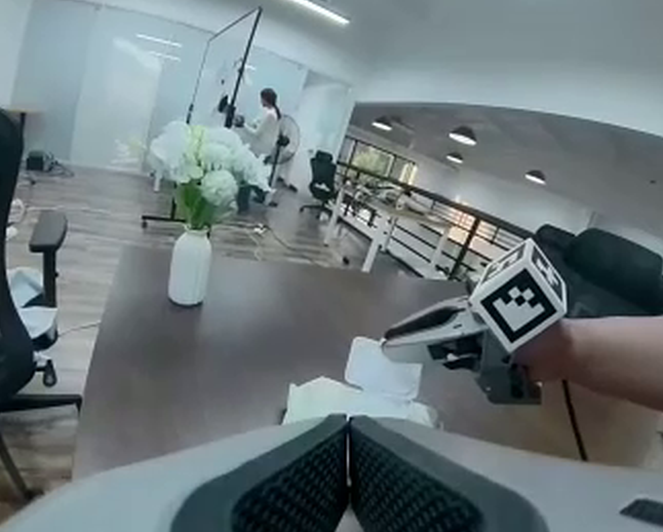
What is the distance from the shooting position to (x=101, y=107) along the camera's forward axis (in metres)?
3.597

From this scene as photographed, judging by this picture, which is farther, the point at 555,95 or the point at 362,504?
the point at 555,95

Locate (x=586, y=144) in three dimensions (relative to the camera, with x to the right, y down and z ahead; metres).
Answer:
(3.271, -1.563, 3.134)

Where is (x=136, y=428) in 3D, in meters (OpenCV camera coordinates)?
(-0.197, 0.164, 0.265)

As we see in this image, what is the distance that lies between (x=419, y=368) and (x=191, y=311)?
36.1 centimetres

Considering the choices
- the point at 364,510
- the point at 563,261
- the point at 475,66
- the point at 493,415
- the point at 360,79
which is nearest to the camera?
the point at 364,510

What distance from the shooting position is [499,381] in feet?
0.922

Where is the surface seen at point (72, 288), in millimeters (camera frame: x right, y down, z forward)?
(-1556, 141, 1567)

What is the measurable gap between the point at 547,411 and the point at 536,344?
1.201 ft

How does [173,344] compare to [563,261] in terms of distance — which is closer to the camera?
[173,344]

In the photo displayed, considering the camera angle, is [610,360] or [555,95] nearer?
[610,360]

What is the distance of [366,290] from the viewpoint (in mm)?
782

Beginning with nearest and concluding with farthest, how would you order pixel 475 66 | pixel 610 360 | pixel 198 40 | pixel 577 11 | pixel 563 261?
pixel 610 360
pixel 563 261
pixel 577 11
pixel 475 66
pixel 198 40

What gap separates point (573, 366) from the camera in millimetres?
249

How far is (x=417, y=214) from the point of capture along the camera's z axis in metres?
3.080

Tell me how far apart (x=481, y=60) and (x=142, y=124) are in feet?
15.283

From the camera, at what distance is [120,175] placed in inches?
159.98

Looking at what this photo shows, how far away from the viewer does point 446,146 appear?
4.945 metres

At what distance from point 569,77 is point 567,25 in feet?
1.884

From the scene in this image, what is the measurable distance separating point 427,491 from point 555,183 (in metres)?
4.817

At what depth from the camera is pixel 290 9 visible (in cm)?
400.3

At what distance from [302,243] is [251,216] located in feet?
3.090

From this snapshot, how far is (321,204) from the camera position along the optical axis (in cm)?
507.3
